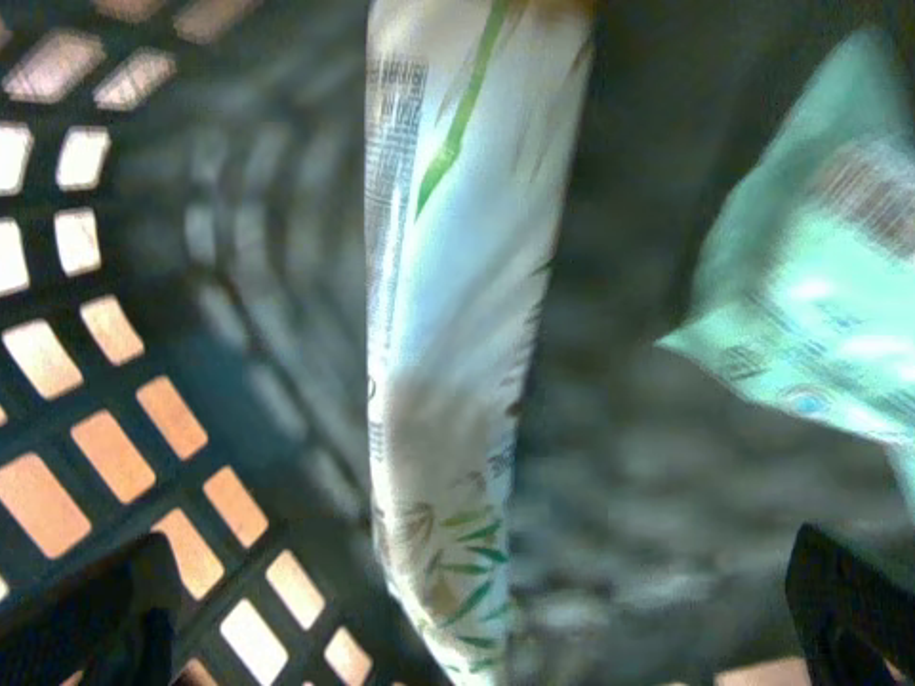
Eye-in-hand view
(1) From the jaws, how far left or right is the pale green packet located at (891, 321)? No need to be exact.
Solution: right 8 centimetres
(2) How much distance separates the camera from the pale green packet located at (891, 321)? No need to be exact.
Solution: 13 centimetres
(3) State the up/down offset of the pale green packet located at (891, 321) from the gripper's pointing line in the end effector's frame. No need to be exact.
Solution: up 2 centimetres
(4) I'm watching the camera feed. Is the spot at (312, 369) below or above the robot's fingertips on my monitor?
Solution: above
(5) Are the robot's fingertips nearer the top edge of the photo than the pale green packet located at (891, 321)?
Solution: no
